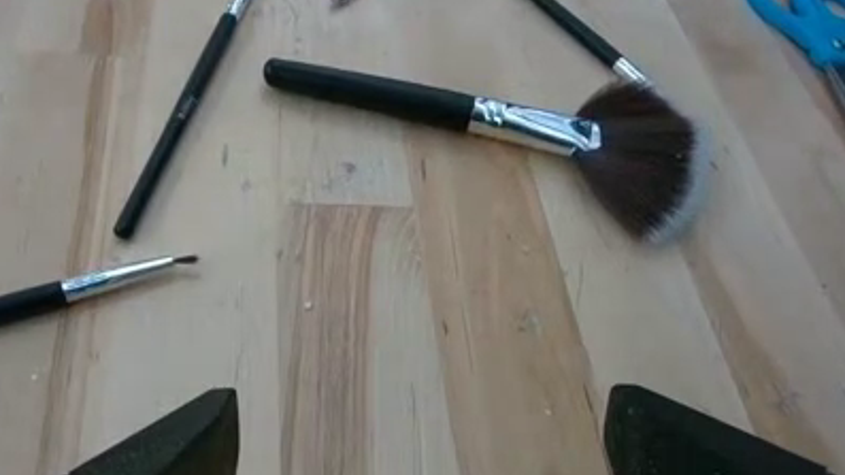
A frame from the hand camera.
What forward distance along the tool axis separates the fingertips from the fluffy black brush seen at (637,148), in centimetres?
Along the gripper's pointing direction, the fluffy black brush seen at (637,148) lies ahead of the fingertips by 13.2cm.

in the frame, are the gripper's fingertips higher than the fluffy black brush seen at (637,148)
No.

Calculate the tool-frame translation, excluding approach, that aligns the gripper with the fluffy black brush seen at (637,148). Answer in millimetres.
The alignment correction needed for the fluffy black brush seen at (637,148) in the end effector's frame is 80mm to the right and 24mm up.

